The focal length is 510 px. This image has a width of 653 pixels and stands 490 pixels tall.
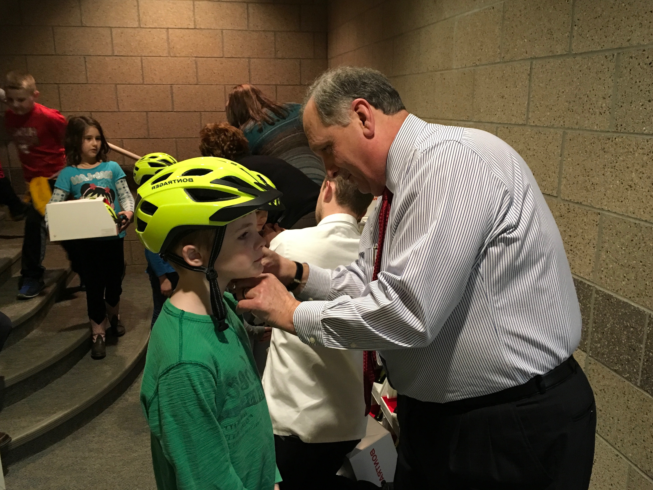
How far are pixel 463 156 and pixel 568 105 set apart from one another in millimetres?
995

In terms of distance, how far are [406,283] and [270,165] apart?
193 cm

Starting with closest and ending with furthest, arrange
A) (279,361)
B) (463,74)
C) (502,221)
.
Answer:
(502,221) → (279,361) → (463,74)

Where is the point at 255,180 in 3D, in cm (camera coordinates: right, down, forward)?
(-17, -16, 123)

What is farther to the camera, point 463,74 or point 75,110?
point 75,110

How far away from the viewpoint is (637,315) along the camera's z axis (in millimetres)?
1637

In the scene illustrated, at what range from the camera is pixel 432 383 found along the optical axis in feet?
4.23

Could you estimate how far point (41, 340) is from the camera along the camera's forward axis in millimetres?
3573

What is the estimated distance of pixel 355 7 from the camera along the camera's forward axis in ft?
15.3

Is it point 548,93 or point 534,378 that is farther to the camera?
point 548,93

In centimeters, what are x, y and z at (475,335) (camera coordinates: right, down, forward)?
(36, 22, 122)

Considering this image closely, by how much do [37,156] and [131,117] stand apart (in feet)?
5.18

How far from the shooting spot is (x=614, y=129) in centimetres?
167

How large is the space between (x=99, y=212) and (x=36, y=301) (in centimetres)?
121

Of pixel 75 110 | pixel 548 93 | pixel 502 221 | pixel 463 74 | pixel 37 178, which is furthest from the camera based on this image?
pixel 75 110

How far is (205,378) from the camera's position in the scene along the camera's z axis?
109 centimetres

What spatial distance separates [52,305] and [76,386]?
1160 millimetres

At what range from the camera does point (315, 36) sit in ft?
18.8

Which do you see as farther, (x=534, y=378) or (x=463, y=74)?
(x=463, y=74)

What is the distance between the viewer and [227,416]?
1172mm

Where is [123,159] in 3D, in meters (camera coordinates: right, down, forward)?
(-2.24, -0.95, 5.56)

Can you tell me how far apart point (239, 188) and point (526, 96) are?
1.51 meters

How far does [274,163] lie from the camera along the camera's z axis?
291cm
